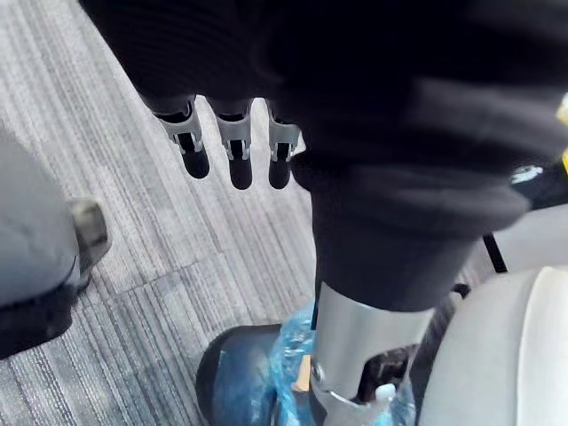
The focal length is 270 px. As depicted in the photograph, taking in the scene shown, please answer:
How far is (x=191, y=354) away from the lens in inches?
16.51

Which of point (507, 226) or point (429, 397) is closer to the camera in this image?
point (507, 226)

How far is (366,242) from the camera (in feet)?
0.218

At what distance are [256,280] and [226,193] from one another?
6.93 inches

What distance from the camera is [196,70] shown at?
7.1 centimetres

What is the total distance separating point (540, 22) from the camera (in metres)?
0.041

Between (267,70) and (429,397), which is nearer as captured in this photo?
(267,70)

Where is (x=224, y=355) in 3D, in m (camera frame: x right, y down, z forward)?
(-0.104, 0.207, 0.415)

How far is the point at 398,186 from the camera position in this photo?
0.197 feet

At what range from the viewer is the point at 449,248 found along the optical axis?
6.4 cm

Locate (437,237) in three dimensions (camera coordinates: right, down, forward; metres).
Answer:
(0.034, 0.004, 0.062)

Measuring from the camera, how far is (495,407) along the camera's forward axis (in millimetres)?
434

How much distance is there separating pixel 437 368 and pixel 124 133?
0.784 metres

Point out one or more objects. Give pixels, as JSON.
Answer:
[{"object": "bin", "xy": [240, 382]}]

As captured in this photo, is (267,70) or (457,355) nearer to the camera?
(267,70)

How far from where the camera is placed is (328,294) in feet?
0.262

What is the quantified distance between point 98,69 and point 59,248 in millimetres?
426
